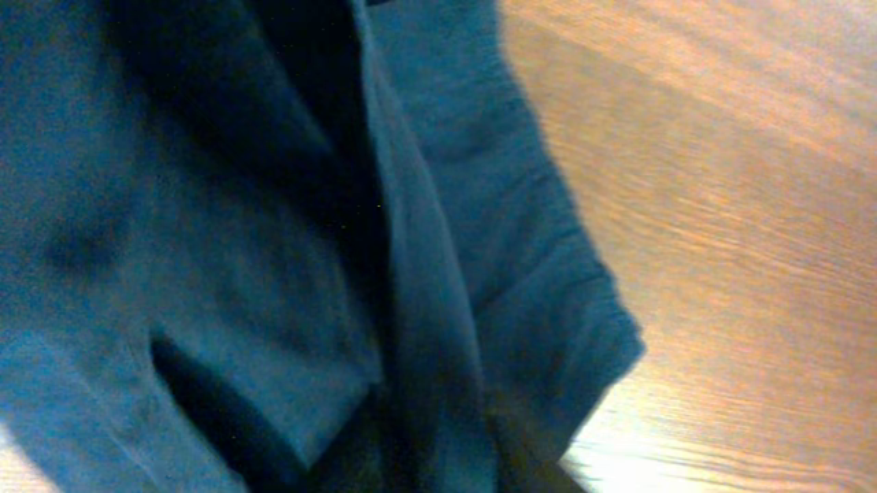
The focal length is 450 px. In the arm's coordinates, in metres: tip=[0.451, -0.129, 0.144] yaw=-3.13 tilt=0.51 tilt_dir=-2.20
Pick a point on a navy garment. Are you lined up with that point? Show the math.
Navy garment: at (306, 280)
Going straight down, the gripper lands at: (352, 300)
Offset right in the picture ≈ -0.021 m
Offset up in the picture ≈ 0.011 m
Picture right, in the arm's axes = (cos(yaw), sin(yaw)) = (cos(-3.13), sin(-3.13)) = (-1.000, -0.012)
Picture up, in the arm's axes = (-sin(yaw), cos(yaw)) = (0.012, -1.000)
Move = offset right × picture right + offset up × picture up = -0.021 × (-1.000, -0.012) + 0.011 × (0.012, -1.000) = (0.021, -0.011) m
Goal = tip + move = (0.451, -0.129) + (0.021, -0.011) = (0.472, -0.140) m
Length of the move = √(0.021² + (-0.011)²) = 0.024 m
Lined up (within 0.02 m)? 0.024 ≥ 0.02, so no
